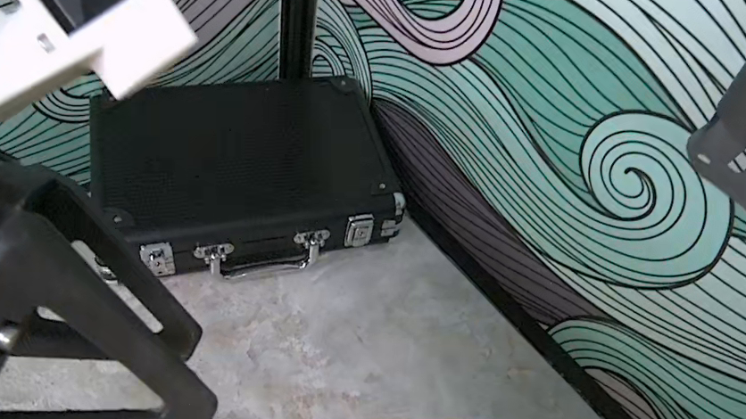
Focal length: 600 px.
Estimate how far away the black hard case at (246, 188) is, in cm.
67.2
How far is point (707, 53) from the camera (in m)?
0.422
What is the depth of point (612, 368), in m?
0.592
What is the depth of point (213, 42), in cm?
69.9
